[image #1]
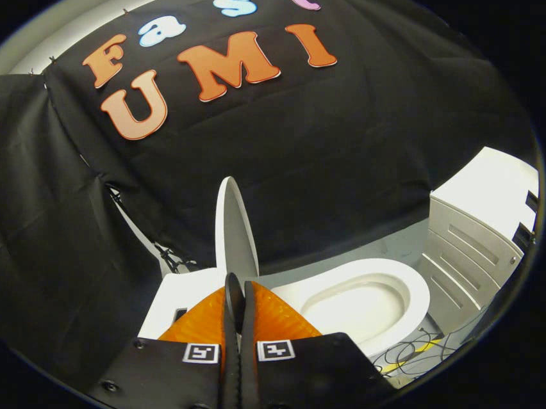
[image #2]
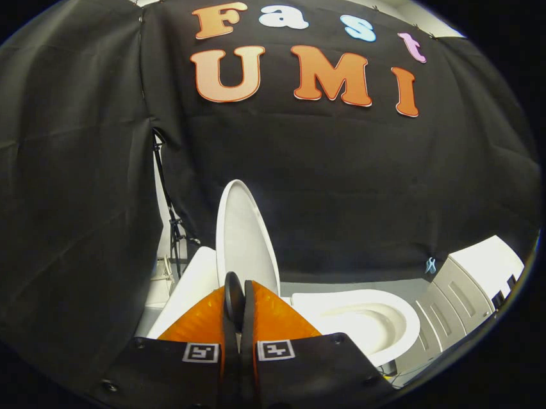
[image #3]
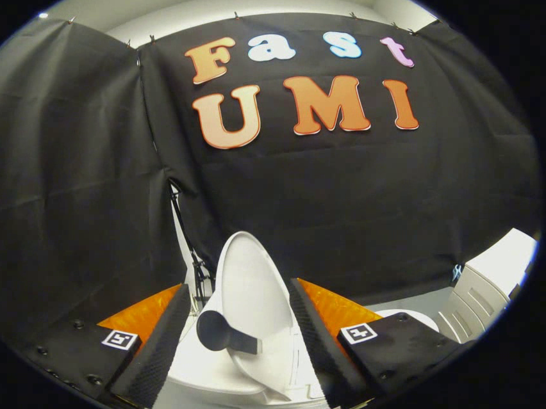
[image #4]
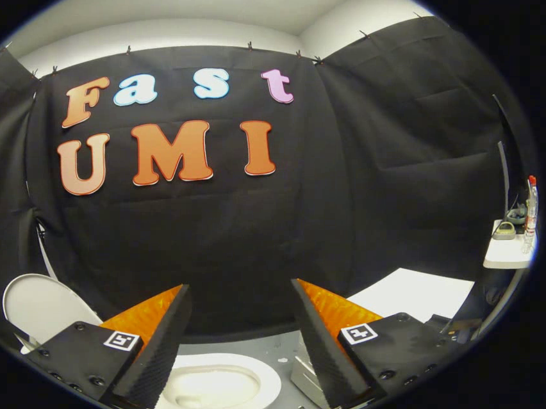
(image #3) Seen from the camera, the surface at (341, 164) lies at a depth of 93.5 centimeters.
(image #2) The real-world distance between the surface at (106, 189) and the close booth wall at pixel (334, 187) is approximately 101.0 centimeters.
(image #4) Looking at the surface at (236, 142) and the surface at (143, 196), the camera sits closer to the surface at (143, 196).
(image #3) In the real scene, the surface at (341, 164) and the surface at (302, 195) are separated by 25.2 centimeters, point to point.
